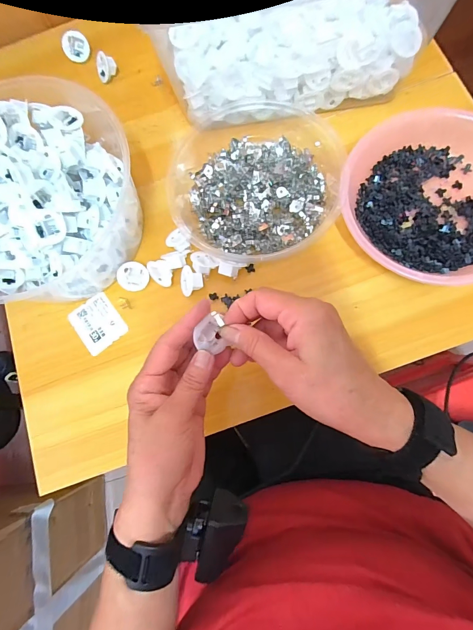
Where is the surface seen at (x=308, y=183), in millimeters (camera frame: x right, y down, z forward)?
(80, -146, 370)

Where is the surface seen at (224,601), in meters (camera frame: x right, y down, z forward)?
(-0.009, 0.227, 0.262)

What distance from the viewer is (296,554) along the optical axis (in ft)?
0.90

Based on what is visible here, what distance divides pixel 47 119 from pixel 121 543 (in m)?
0.39

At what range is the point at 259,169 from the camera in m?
0.38

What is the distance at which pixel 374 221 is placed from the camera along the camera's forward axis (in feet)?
1.17

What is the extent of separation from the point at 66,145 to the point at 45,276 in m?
0.14

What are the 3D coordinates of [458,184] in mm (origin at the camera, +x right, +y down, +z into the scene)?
(245, -144, 367)

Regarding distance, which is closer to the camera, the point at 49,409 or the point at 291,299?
the point at 291,299

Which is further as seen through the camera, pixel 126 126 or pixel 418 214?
pixel 126 126

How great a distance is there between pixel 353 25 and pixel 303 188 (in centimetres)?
16.3

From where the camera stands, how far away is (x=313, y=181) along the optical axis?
1.211 feet

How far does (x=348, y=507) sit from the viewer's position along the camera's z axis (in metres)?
0.33

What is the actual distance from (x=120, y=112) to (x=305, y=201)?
288mm

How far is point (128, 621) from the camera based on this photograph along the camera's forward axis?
229mm

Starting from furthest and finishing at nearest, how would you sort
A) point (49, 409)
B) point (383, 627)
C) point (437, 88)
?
1. point (437, 88)
2. point (49, 409)
3. point (383, 627)

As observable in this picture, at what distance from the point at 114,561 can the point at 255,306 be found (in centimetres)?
20.1

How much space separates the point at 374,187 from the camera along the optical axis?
369 millimetres

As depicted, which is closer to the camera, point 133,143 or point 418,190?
point 418,190

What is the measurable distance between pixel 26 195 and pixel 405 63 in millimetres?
414

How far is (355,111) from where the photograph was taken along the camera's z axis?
40.3 cm

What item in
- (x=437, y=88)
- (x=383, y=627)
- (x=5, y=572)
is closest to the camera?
(x=383, y=627)

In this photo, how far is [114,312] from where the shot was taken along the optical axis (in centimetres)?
37.2
